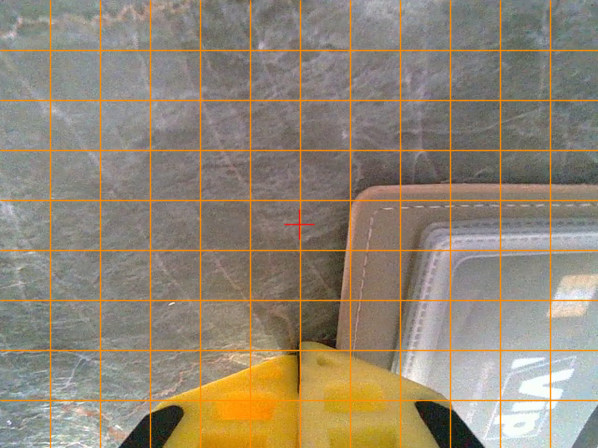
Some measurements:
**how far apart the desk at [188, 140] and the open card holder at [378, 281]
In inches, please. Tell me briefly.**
Just about 1.9 in.

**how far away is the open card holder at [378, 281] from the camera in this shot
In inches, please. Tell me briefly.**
It's roughly 3.1 in from the lens.

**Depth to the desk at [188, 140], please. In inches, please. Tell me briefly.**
About 2.6 in.

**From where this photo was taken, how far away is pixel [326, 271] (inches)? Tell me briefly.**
Pixel [326, 271] sits about 3.2 in away.

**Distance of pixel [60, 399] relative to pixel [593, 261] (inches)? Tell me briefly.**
That's roughly 5.1 in.

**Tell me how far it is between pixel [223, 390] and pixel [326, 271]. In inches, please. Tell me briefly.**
They're about 1.2 in apart.

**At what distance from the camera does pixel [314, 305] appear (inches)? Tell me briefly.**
Maybe 3.3 in.

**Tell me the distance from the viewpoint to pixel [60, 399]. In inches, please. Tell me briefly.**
The depth is 3.7 in.

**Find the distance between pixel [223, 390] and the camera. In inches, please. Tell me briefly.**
I'd say 2.8 in.

